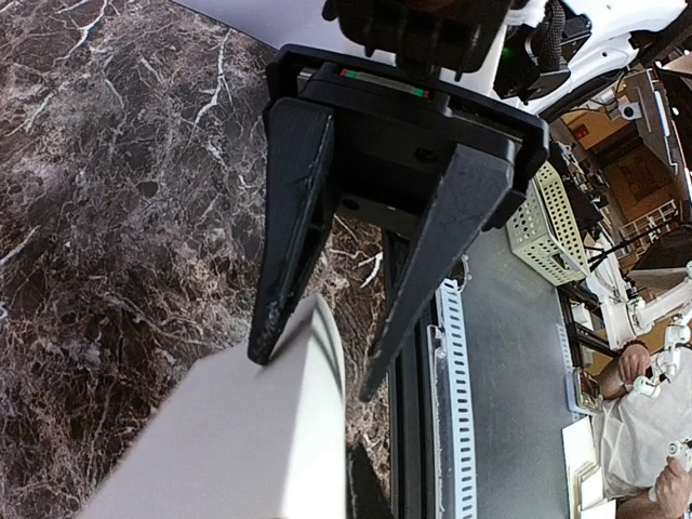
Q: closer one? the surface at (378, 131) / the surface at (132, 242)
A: surface at (378, 131)
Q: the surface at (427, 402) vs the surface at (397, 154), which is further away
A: surface at (427, 402)
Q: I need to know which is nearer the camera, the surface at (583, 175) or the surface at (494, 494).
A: surface at (494, 494)
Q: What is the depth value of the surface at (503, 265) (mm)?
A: 560
